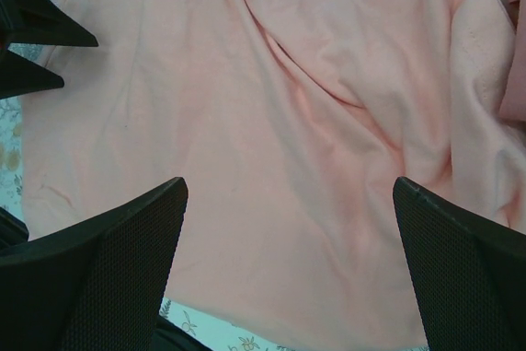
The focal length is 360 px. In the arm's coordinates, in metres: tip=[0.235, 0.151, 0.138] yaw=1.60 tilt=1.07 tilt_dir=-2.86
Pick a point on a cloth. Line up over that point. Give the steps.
Cloth: at (289, 63)
Where the gripper would land: (366, 187)
Gap right in the picture ≈ -0.060 m
Gap up in the picture ≈ 0.101 m
Picture right, in the arm's axes = (cos(yaw), sin(yaw)) = (cos(1.60), sin(1.60)) = (-0.029, 1.000)
Picture up, in the arm's axes = (-sin(yaw), cos(yaw)) = (-1.000, -0.029)
Move = gap right × picture right + gap up × picture up = -0.060 × (-0.029, 1.000) + 0.101 × (-1.000, -0.029) = (-0.099, -0.063) m
Target = tip + move = (0.235, 0.151) + (-0.099, -0.063) = (0.136, 0.088) m
Distance to move = √((-0.099)² + (-0.063)²) = 0.117 m
Lined up before moving (within 0.02 m)? 0.117 ≥ 0.02, so no
